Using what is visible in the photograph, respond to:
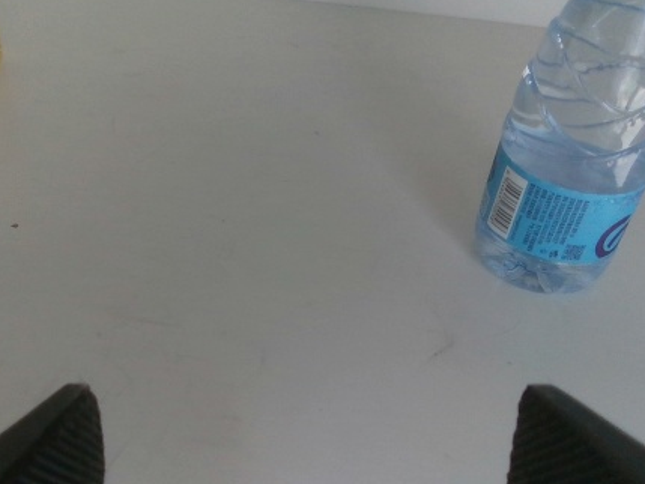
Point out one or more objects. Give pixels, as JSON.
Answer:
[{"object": "water bottle", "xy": [579, 143]}]

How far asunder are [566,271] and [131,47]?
0.340 m

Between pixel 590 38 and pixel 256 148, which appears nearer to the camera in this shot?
pixel 590 38

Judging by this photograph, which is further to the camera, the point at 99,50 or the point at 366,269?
the point at 99,50

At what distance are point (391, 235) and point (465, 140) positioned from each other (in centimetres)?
11.6

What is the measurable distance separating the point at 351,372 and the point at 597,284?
139mm

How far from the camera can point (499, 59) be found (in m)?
0.542

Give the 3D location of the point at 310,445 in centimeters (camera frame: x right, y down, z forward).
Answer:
(-0.4, 7.4, 24.6)

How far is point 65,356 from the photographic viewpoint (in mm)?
263

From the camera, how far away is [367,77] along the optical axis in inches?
19.26

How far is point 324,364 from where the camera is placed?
277mm

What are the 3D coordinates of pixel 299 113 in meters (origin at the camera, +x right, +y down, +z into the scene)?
(-0.015, -0.082, 0.437)

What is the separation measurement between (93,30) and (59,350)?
0.318 meters

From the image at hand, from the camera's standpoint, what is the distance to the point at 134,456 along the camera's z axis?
234 mm

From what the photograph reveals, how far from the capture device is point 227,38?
51.8 centimetres

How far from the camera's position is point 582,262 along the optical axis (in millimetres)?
309

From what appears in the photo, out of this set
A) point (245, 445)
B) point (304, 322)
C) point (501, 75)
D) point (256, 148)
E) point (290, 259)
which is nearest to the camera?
point (245, 445)

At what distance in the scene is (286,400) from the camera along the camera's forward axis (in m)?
0.260
